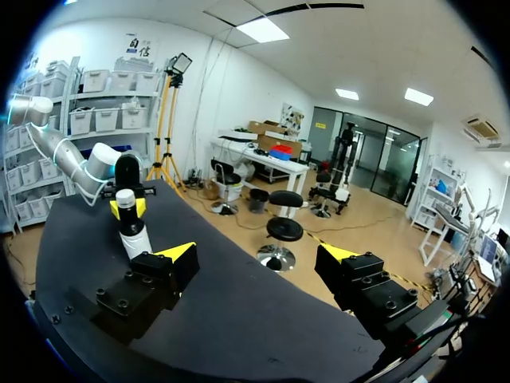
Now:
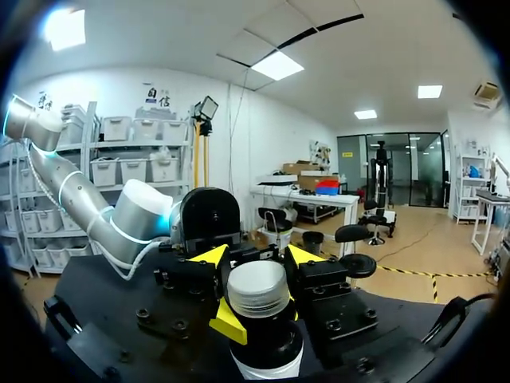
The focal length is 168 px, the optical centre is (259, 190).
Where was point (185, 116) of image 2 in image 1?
[160, 67]
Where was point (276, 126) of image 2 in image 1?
[251, 84]
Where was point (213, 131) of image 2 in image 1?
[184, 83]
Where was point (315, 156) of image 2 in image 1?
[285, 120]
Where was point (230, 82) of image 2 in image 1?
[213, 37]
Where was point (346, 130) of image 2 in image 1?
[325, 102]
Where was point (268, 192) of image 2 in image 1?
[226, 146]
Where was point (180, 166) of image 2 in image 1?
[149, 114]
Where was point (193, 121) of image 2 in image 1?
[165, 75]
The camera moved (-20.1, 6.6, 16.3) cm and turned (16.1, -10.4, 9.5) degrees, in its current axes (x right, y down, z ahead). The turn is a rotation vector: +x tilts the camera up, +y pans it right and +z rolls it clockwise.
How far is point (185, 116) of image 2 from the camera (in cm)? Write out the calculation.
In image 1: (160, 67)
Lens distortion: too large to triangulate
Estimated depth ≈ 200.1 cm
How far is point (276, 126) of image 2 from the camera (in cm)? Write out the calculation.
In image 1: (251, 84)
Lens distortion: too large to triangulate
Estimated depth ≈ 314.3 cm
